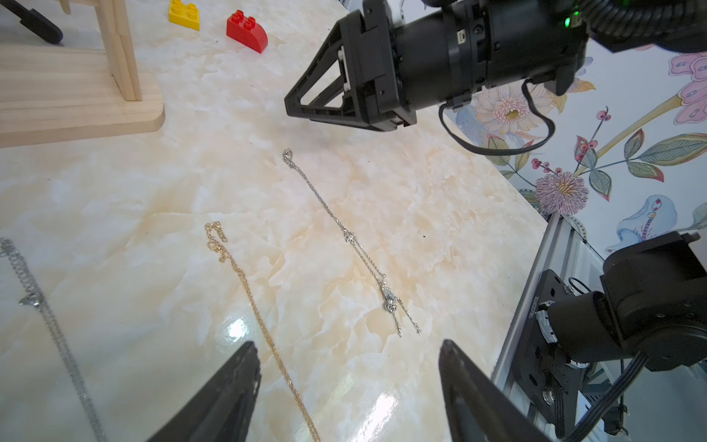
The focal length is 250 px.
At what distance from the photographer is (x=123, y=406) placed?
0.131 m

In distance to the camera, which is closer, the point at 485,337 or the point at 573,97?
the point at 485,337

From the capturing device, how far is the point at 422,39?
0.168 m

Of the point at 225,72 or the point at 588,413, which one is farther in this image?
the point at 225,72

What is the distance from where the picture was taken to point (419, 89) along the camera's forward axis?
17.9 centimetres

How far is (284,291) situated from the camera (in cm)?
19.7

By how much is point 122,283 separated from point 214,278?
0.167ft

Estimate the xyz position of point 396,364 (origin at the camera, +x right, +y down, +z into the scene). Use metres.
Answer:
(0.039, 0.117, 0.207)

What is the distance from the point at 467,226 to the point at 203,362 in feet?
1.103

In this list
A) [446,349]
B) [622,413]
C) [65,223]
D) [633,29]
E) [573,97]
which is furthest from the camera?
[573,97]

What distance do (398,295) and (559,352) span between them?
0.204 metres

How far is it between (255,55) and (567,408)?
0.529m

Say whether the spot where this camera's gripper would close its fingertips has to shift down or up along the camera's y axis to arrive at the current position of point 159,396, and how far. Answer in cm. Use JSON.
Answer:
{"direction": "down", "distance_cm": 4.5}

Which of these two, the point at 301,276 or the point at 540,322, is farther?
the point at 540,322

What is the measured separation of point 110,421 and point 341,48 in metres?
0.248

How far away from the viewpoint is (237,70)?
12.13 inches

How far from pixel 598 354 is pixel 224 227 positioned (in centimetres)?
38.5

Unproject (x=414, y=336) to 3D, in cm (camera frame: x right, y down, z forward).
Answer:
(5.9, 10.5, 22.7)

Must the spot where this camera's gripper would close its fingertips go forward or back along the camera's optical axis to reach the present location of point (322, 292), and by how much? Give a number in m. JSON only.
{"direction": "forward", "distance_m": 0.116}

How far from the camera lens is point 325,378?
7.03 inches

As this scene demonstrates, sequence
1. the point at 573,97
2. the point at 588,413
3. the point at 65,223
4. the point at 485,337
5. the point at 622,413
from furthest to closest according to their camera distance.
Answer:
the point at 573,97, the point at 622,413, the point at 485,337, the point at 588,413, the point at 65,223

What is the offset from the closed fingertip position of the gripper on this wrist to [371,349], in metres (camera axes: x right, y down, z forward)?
(0.017, 0.053, 0.109)

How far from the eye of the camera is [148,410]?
0.134 metres

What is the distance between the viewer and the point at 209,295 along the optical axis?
0.174 metres

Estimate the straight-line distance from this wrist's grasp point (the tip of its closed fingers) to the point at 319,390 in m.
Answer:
0.103

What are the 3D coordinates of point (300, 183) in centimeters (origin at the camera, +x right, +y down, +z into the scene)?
(-5.2, -3.1, 26.0)

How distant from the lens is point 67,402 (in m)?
0.124
